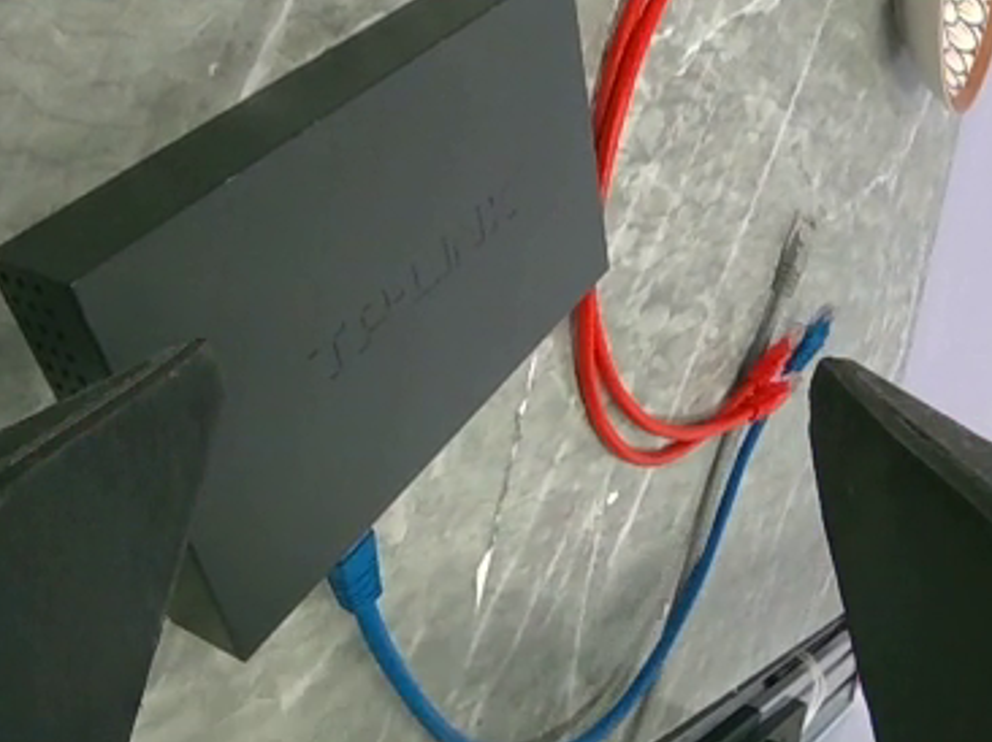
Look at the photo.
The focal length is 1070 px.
Input: Estimate the distance between the fingertips and the black box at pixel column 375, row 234.
Options: 5.2 cm | 28.3 cm | 16.1 cm | 9.2 cm
Output: 9.2 cm
